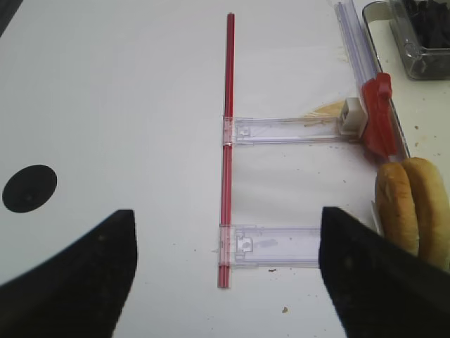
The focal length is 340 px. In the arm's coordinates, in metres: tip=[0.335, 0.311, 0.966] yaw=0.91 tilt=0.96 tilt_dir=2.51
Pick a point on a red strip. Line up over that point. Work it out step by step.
Red strip: at (226, 207)
Spot straight below the gripper: (235, 321)
Error right in the picture ≈ -0.007 m
Error up in the picture ≈ 0.106 m
Picture right, in the arm's axes = (cos(yaw), sin(yaw)) = (cos(0.91), sin(0.91)) = (0.614, 0.790)
Picture up, in the arm's axes = (-sin(yaw), cos(yaw)) = (-0.790, 0.614)
Move = error right × picture right + error up × picture up = -0.007 × (0.614, 0.790) + 0.106 × (-0.790, 0.614) = (-0.088, 0.060) m
Target = tip + move = (0.335, 0.311) + (-0.088, 0.060) = (0.247, 0.371) m
Distance to move = √((-0.088)² + 0.060²) = 0.107 m
Lined up already (within 0.02 m)? 0.107 ≥ 0.02, so no
